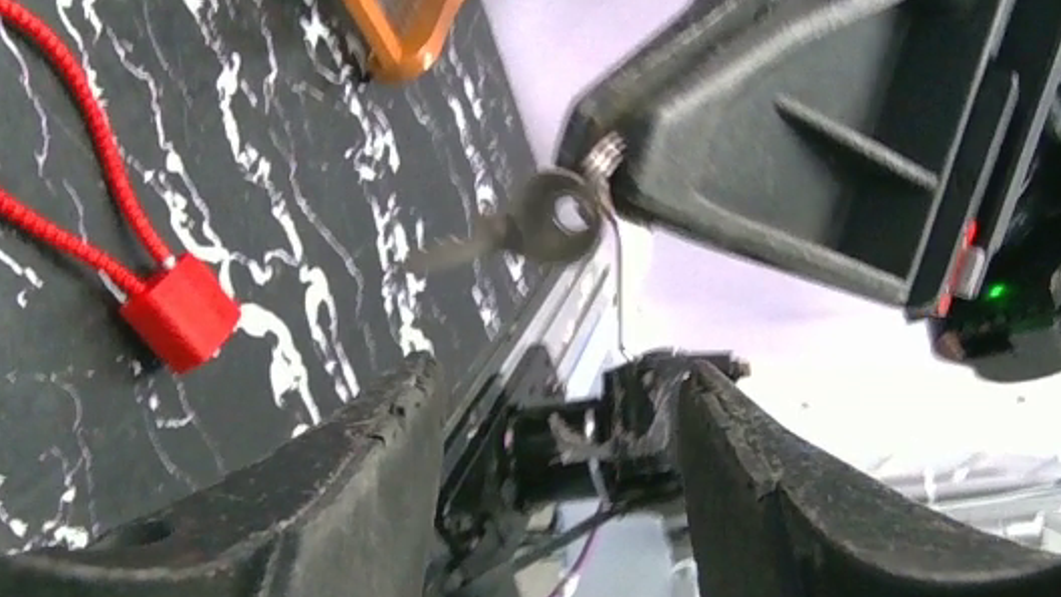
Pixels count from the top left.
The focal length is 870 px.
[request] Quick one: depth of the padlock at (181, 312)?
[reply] 29.5 cm
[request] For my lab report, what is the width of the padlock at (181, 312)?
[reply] 3.3 cm
